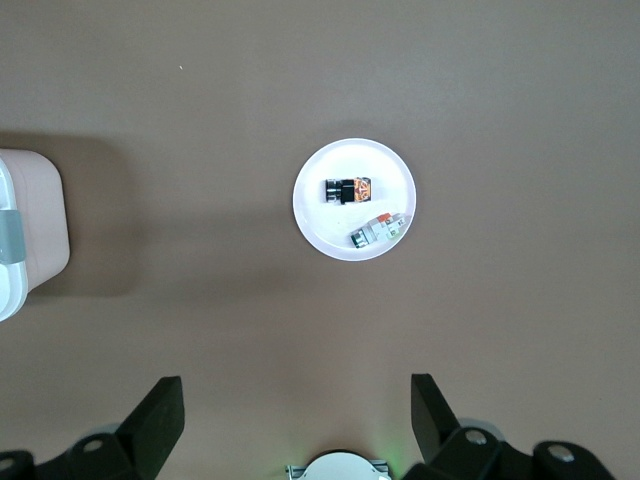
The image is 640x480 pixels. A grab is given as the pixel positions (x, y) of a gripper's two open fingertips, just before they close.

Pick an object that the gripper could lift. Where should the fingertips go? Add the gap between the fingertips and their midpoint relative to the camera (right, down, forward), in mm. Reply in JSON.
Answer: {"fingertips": [[347, 170], [348, 208]], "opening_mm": 57, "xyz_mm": [38, -78, 589]}

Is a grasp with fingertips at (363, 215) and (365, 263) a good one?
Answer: Yes

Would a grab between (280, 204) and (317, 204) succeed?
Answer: Yes

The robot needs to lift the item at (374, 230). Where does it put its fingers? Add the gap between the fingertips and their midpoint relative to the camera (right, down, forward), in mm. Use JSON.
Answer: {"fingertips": [[354, 264], [369, 212]], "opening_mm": 86, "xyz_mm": [62, -4, 606]}

